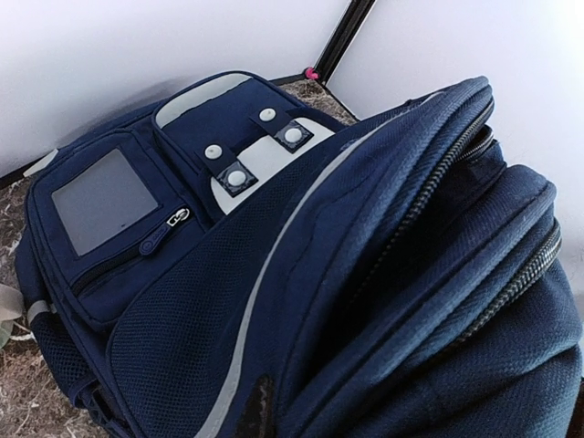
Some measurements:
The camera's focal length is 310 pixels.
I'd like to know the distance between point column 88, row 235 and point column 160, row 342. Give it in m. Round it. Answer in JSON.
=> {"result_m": 0.14}
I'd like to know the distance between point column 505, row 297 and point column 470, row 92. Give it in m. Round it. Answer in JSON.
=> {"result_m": 0.07}
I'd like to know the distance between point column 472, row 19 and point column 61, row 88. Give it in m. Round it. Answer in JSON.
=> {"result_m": 0.62}
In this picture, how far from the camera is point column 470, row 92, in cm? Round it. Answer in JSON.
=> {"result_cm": 9}
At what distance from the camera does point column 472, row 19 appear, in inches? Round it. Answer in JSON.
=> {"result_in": 15}
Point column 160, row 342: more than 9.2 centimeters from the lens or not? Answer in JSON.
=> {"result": true}
